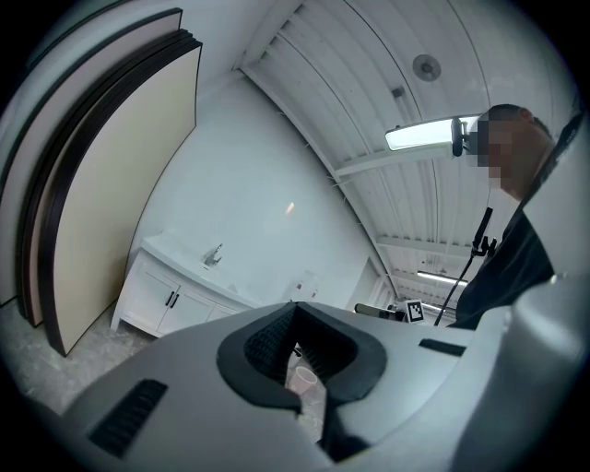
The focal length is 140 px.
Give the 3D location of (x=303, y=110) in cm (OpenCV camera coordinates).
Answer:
(11.0, -170.6, 152.8)

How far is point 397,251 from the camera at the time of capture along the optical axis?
10.157 ft

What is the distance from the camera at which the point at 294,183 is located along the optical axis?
5.999 feet

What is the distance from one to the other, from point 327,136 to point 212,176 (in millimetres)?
1622

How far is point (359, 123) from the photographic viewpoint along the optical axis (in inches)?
52.31

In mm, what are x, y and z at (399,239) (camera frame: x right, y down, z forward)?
(2275, 105, 2636)

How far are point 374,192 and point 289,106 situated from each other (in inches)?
72.63

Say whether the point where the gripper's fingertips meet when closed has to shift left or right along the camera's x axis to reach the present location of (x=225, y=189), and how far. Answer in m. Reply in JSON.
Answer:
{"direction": "left", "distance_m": 0.748}

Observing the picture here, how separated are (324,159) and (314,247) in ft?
4.400

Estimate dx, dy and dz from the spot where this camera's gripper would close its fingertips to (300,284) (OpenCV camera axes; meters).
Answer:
(0.057, 0.561, 1.539)

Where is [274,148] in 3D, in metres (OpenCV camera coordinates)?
(-0.275, -1.101, 1.610)

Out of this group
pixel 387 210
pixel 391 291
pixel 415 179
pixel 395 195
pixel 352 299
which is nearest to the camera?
pixel 415 179

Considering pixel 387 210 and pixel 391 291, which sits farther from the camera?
pixel 391 291

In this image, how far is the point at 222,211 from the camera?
1343mm

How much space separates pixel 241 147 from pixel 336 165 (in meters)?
1.402

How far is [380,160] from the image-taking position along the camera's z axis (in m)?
1.406

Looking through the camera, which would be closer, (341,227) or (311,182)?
(311,182)

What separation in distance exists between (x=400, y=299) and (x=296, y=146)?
6.090m

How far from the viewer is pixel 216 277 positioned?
3.839ft

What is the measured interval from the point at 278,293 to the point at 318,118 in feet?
8.082

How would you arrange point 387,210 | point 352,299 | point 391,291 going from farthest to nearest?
point 391,291
point 352,299
point 387,210

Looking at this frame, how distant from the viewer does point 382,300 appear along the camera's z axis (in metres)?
4.265

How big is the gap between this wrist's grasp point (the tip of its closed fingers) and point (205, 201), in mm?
1496

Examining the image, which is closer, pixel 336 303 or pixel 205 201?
pixel 205 201

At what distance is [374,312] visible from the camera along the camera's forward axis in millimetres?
303

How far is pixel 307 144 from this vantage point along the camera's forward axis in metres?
1.868

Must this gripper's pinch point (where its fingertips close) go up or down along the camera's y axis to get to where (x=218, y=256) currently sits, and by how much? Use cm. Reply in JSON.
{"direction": "down", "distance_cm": 18.2}
